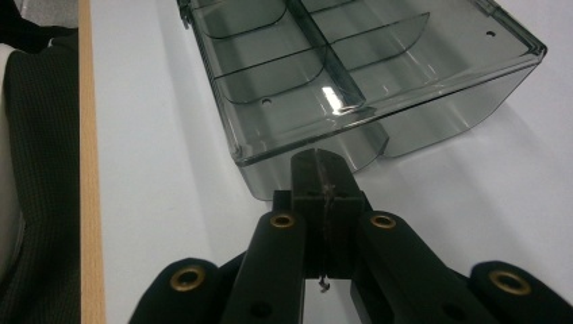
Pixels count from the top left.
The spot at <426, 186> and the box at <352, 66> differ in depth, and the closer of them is the spot at <426, 186>.
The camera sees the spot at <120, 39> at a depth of two hundred one millimetres.
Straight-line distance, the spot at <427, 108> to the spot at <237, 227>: ninety-three millimetres.
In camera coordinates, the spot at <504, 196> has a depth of one hundred thirty-two millimetres.
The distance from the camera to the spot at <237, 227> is one hundred thirty-three millimetres.
